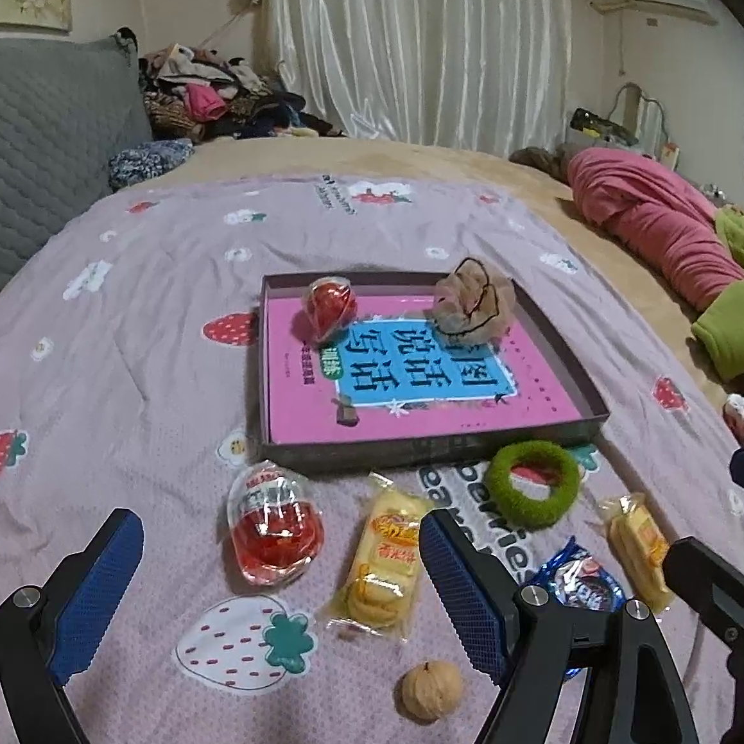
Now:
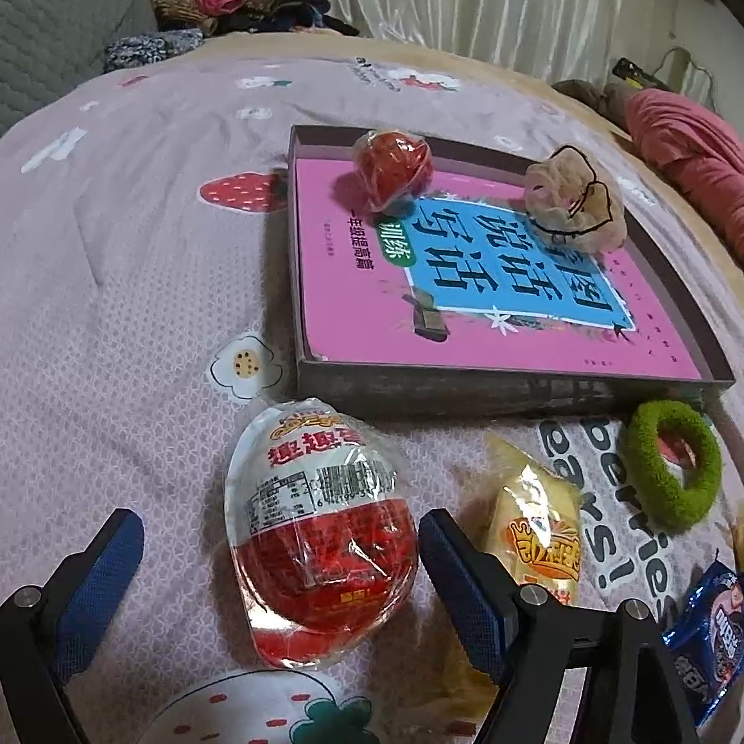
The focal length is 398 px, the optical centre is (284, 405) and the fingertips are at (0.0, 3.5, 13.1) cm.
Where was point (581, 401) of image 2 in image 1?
[457, 451]
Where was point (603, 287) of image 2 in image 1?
[493, 366]
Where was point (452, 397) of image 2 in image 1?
[358, 458]
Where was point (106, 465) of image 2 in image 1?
[163, 501]
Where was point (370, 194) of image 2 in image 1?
[315, 329]
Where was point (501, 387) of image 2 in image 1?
[392, 449]
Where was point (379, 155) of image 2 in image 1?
[318, 303]
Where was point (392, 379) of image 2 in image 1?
[319, 450]
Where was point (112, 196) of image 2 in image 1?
[141, 331]
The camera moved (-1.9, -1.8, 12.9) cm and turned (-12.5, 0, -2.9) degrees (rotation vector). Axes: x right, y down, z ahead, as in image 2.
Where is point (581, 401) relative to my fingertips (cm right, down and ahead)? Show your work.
Same point in image 1: (457, 451)
Lens distortion: too large to triangulate
Depth by eye: about 14.7 cm
Right of the camera: about 13.8 cm
Down from the camera: about -0.2 cm
Offset = (right, down, depth) - fingertips = (13.8, -0.2, 14.7) - (0.0, 3.5, 13.1) = (13.8, -3.7, 1.6) cm
Would closing now pinch that exact spot? no
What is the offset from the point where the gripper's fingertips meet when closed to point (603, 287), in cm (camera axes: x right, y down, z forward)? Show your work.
Same point in image 1: (493, 366)
Lens distortion: too large to triangulate
Depth by eye: about 20.5 cm
Right of the camera: about 22.7 cm
Down from the camera: about -8.4 cm
Offset = (right, down, depth) - fingertips = (22.7, -8.4, 20.5) - (0.0, 3.5, 13.1) = (22.7, -11.9, 7.4) cm
Would closing now pinch that exact spot? no
